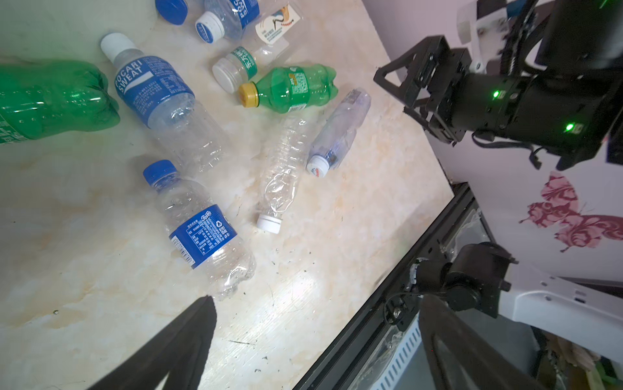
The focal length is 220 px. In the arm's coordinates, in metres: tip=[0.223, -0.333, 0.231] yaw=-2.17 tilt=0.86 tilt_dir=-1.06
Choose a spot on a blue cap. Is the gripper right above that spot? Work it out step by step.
Blue cap: at (163, 168)
Spot straight below the gripper: (242, 277)
Error right in the image ≈ -0.089 m
Error up in the image ≈ 0.107 m
Image right, in the arm's axes = (cos(yaw), sin(yaw)) = (cos(-2.17), sin(-2.17)) = (-0.564, -0.826)
Image up, in the arm's axes = (-sin(yaw), cos(yaw)) = (0.826, -0.564)
Move = error right * image right + error up * image up = -0.089 * (-0.564, -0.826) + 0.107 * (0.826, -0.564) = (0.139, 0.013) m
Target = tip + move = (0.223, -0.333) + (0.139, 0.013) = (0.362, -0.320) m
Length of the move = sqrt(0.139^2 + 0.013^2) = 0.140 m
Lined up (within 0.02 m)? 0.140 >= 0.02, so no
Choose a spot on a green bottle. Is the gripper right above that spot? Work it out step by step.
Green bottle: at (293, 88)
Spot straight below the gripper: (242, 277)
Error right in the image ≈ 0.050 m
Error up in the image ≈ 0.235 m
Image right, in the arm's axes = (cos(yaw), sin(yaw)) = (cos(-2.17), sin(-2.17)) = (-0.564, -0.826)
Image up, in the arm's axes = (-sin(yaw), cos(yaw)) = (0.826, -0.564)
Move = error right * image right + error up * image up = 0.050 * (-0.564, -0.826) + 0.235 * (0.826, -0.564) = (0.166, -0.174) m
Target = tip + move = (0.223, -0.333) + (0.166, -0.174) = (0.389, -0.507) m
Length of the move = sqrt(0.166^2 + (-0.174)^2) = 0.240 m
Lined up (within 0.02 m)? 0.240 >= 0.02, so no
